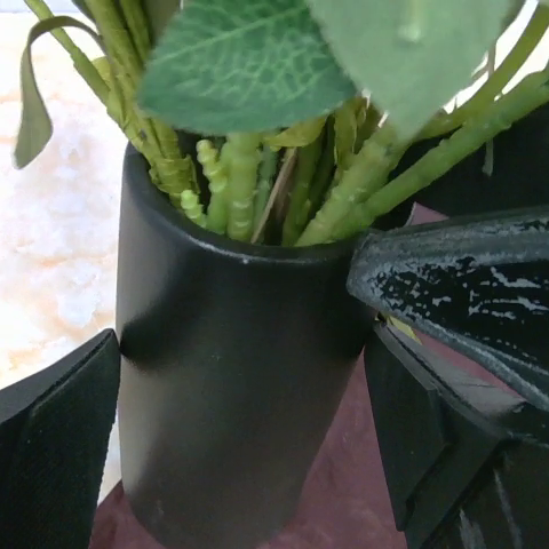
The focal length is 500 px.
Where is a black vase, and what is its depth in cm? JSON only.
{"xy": [244, 326], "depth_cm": 10.4}
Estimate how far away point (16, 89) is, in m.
0.435
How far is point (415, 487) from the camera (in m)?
0.105
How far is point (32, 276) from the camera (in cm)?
33.8
